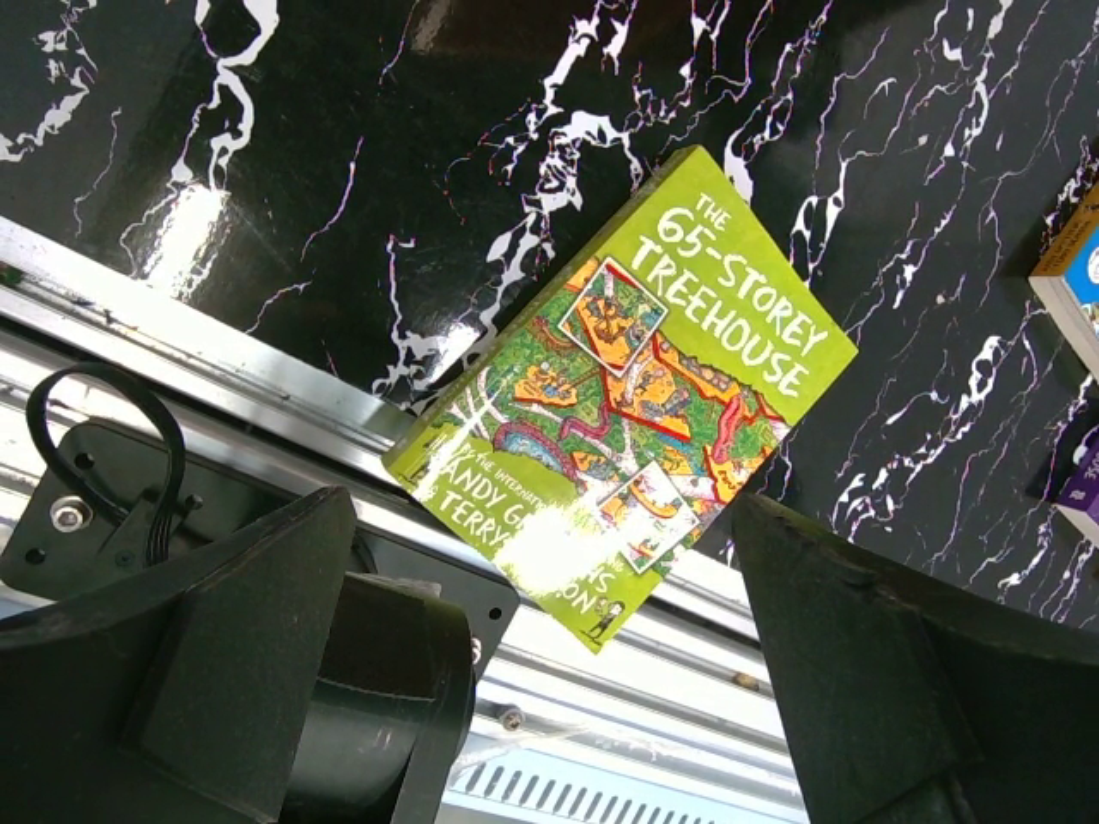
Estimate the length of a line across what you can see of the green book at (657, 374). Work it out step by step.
True size ≈ 19.4 cm
Endpoints: (488, 557), (775, 248)
Size in the image = sqrt((775 - 488)^2 + (557 - 248)^2) = 422 px
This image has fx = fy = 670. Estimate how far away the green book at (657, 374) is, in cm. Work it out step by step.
Depth = focal length * true size / size in the image = 670 * 19.4 / 422 = 30.8 cm
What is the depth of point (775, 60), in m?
0.324
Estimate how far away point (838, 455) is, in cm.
38.8
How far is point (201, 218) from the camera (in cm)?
25.3
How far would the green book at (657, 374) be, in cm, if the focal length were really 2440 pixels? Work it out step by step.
Depth = focal length * true size / size in the image = 2440 * 19.4 / 422 = 112.2 cm
